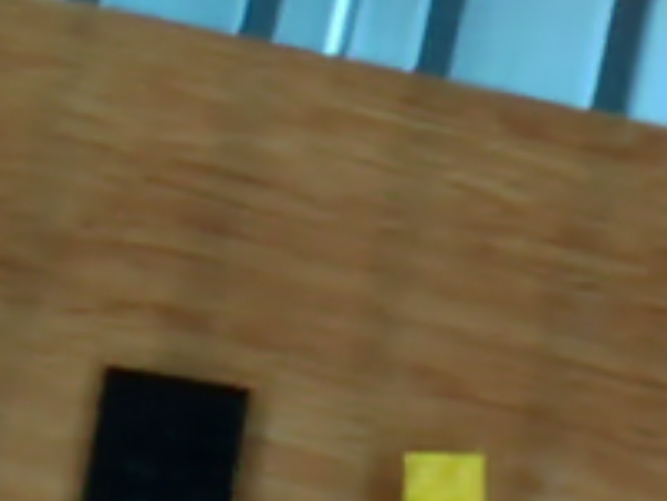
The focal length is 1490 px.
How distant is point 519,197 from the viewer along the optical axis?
0.327 m

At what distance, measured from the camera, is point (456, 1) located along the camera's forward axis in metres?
0.332

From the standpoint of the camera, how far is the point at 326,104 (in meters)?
0.330

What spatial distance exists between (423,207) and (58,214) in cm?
8.1

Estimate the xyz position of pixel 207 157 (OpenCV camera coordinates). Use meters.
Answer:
(-0.028, -0.021, 0.330)

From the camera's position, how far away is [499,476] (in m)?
0.324

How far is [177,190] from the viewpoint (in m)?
0.330

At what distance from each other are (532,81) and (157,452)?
11.5 cm

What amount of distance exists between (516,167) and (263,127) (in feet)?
0.184

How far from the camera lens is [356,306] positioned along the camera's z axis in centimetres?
32.7

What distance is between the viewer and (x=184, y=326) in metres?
0.328

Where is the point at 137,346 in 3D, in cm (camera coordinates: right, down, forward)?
(-4.3, 2.1, 32.8)

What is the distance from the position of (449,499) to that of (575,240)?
62 millimetres

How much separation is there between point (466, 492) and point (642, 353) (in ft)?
0.161

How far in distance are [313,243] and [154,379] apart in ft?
0.149

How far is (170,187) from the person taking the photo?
0.330 metres

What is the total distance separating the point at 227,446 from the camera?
0.322 metres

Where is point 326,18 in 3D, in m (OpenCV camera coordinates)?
(-0.001, -0.052, 0.333)
